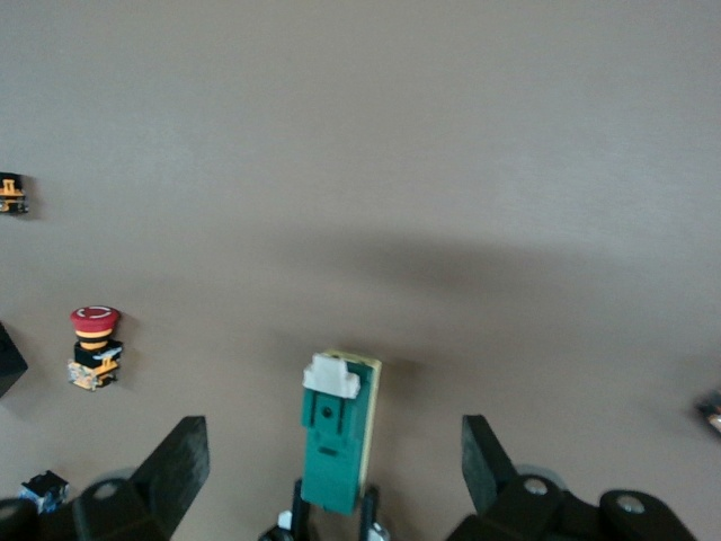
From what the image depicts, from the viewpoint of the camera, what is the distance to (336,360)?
298 millimetres

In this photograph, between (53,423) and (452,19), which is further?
(53,423)

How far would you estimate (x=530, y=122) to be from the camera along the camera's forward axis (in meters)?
0.29

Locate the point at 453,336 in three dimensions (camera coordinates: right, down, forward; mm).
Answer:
(67, 47, 322)

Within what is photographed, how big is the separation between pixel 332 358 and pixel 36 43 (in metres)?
0.43

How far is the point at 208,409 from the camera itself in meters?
0.41

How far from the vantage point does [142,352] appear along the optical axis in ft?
1.39

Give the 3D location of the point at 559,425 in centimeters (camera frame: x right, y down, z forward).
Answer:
(13.8, 10.8, 30.4)

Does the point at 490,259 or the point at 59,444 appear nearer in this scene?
the point at 490,259

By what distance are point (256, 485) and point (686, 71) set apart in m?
0.45

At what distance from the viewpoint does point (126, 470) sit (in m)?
0.45

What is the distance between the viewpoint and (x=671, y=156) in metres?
0.27

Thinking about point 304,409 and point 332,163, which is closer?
point 304,409

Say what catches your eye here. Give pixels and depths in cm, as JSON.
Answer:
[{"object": "load switch", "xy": [335, 445], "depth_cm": 32.7}]

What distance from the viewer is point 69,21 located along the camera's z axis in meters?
0.41

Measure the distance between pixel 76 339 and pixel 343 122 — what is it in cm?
36.1

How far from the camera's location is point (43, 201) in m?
0.45

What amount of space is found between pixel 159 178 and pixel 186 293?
0.11m
